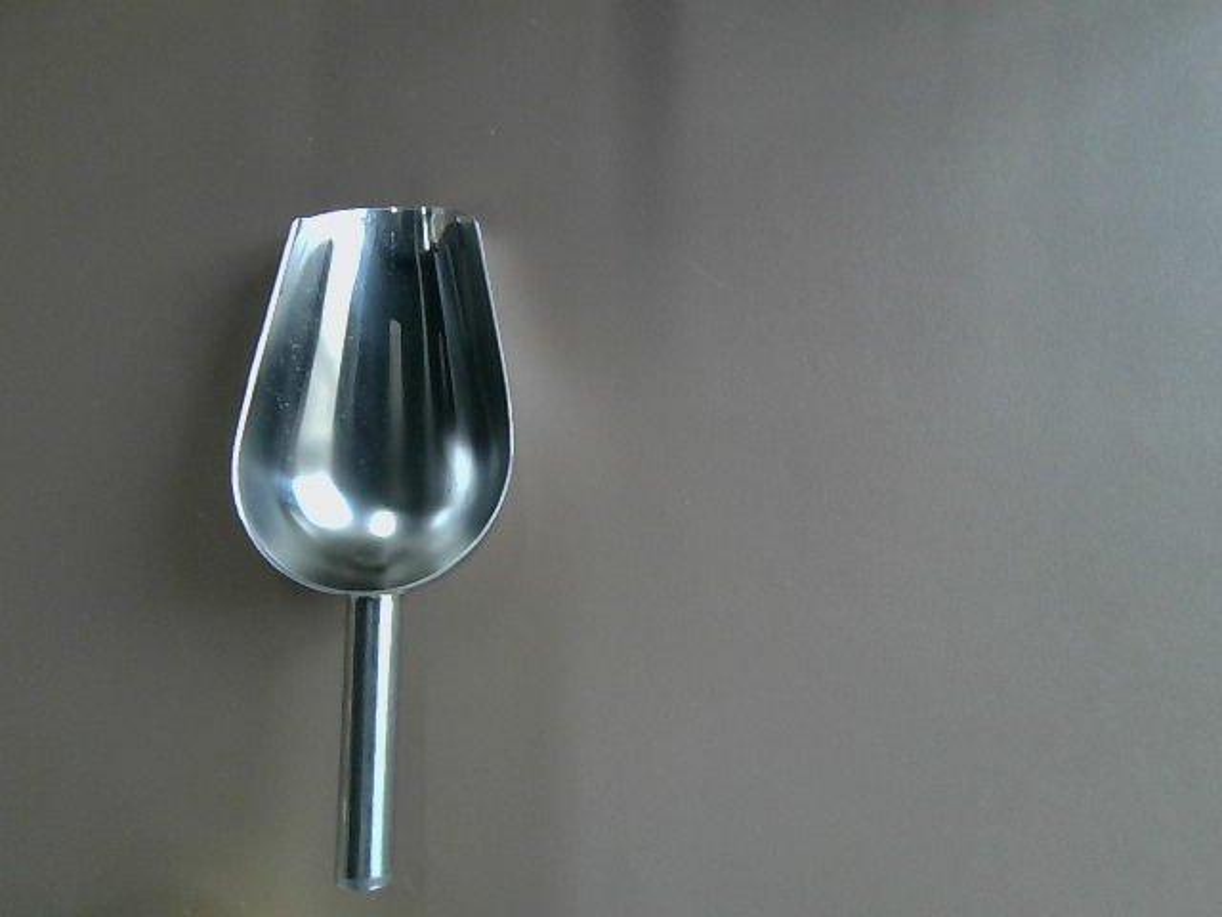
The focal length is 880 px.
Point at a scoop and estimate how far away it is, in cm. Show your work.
Position in the image: (375, 428)
Endpoints: (238, 508), (457, 563)
Size in pixels = √((457 - 238)² + (563 - 508)²) = 226 px
Real size ≈ 7.4 cm
Depth = focal length × real size / size in pixels = 880 × 7.4 / 226 = 28.8 cm
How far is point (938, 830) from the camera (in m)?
0.326
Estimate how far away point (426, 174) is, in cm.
33.5
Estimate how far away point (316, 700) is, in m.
0.339
